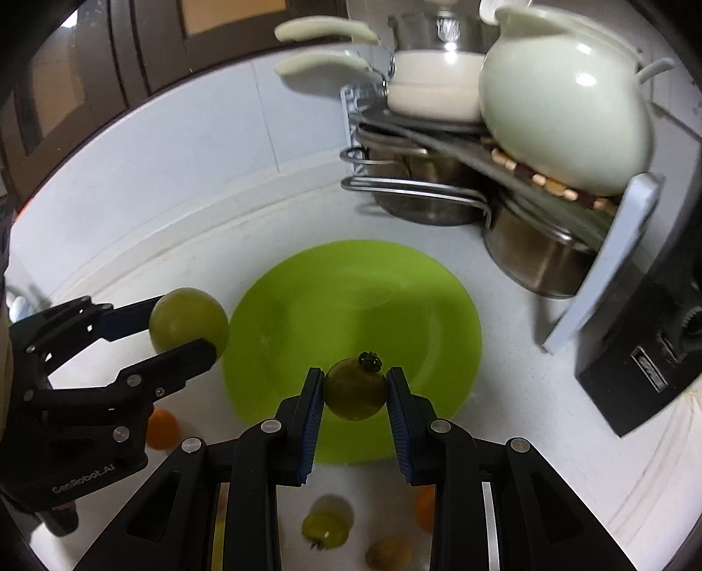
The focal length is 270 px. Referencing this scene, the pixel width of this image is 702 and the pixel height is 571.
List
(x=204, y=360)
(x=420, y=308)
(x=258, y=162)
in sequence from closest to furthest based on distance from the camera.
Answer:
(x=204, y=360)
(x=420, y=308)
(x=258, y=162)

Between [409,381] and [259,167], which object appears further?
[259,167]

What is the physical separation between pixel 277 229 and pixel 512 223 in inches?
11.76

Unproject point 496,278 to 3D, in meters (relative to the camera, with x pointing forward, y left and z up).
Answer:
(0.262, -0.151, 0.025)

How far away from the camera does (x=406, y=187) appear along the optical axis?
269 millimetres

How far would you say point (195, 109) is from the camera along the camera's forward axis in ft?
0.87

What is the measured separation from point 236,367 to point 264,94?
0.37 meters

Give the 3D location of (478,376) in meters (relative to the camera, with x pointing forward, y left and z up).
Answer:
(0.196, -0.099, -0.061)

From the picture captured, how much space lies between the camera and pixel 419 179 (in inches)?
10.94

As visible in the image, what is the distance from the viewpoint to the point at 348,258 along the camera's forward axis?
282 mm

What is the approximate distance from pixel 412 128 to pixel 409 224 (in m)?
0.13

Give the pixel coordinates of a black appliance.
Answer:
(645, 352)

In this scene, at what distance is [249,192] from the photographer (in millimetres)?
385

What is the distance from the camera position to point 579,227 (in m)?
0.12

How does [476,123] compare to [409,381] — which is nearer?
[409,381]

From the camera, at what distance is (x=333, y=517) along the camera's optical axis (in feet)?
0.41

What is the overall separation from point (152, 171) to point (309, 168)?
262 mm

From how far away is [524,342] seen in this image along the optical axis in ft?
0.68
